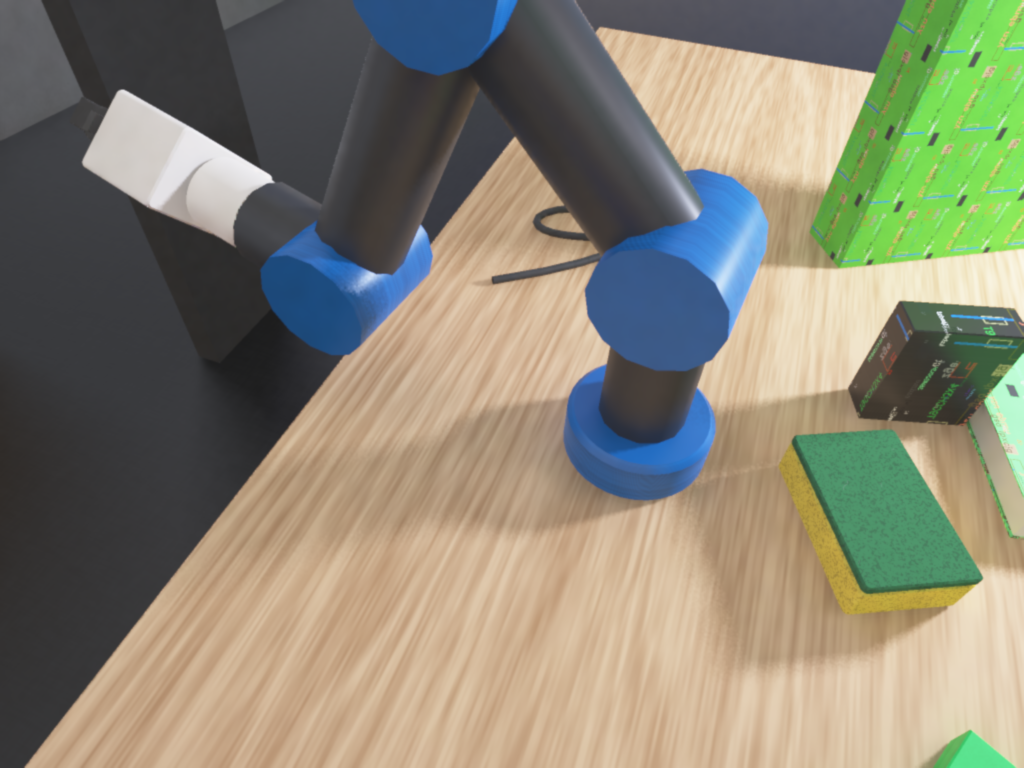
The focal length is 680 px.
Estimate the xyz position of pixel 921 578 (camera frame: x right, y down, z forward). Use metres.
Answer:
(0.212, 0.101, 0.351)

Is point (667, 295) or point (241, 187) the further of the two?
point (241, 187)

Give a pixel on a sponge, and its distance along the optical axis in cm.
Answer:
(876,523), 37.3 cm

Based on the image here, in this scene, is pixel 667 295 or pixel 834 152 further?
pixel 834 152

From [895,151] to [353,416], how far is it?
0.434m

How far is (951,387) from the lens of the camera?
437 mm

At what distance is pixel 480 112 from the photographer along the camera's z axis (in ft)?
7.578

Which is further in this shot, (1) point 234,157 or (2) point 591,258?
(2) point 591,258

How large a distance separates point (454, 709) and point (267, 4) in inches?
128.47

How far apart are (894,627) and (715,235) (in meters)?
0.237

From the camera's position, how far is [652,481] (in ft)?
1.301

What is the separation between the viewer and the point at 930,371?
428mm

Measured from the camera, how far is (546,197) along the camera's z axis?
640 millimetres

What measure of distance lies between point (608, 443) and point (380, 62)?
23.4cm

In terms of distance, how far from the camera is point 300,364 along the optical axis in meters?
1.492

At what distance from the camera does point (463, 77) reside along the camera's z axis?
11.89 inches

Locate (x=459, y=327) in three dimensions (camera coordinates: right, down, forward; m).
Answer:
(-0.040, -0.043, 0.516)

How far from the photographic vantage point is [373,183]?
1.105ft
